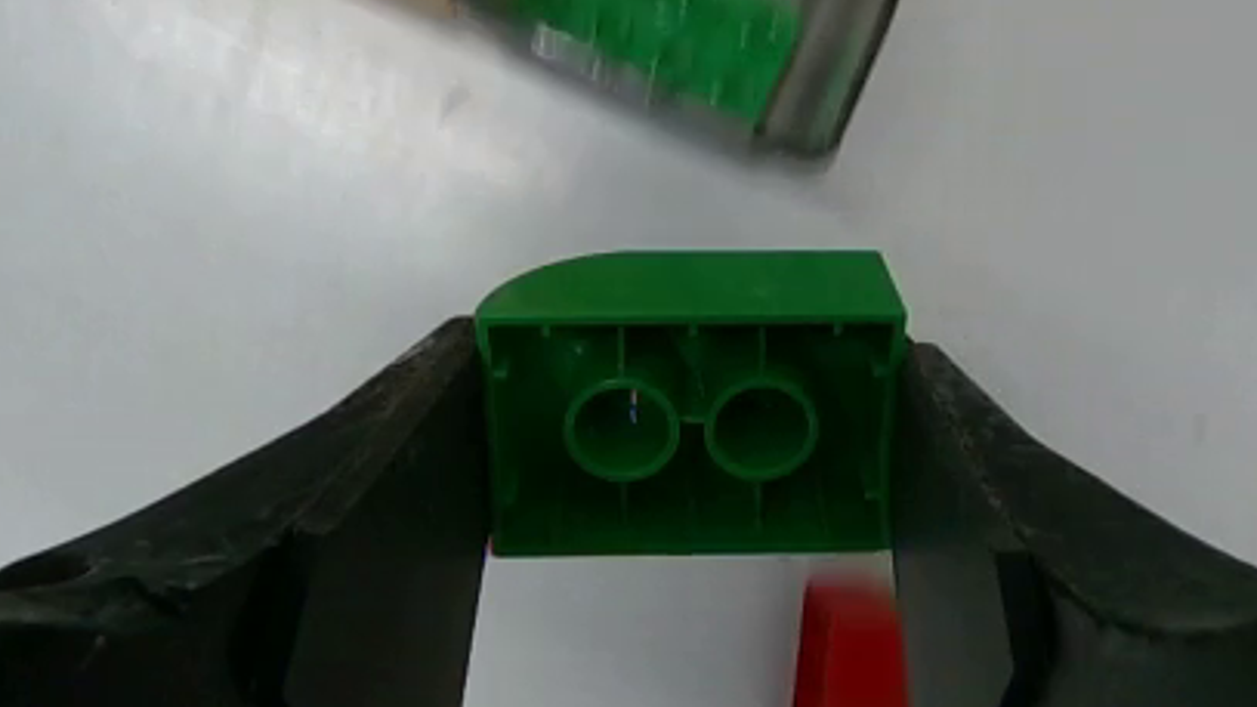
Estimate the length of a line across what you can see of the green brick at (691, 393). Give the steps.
True size ≈ 3.6 cm
Endpoints: (691, 254), (691, 551)
Size in pixels = 551 − 254 = 297 px
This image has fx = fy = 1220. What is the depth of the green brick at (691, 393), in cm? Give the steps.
Depth = focal length × true size ÷ size in pixels = 1220 × 3.6 ÷ 297 = 14.8 cm
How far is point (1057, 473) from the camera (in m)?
0.097
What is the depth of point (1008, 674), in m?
0.074
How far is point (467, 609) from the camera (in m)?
0.125
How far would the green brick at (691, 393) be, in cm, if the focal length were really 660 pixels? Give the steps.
Depth = focal length × true size ÷ size in pixels = 660 × 3.6 ÷ 297 = 8.0 cm
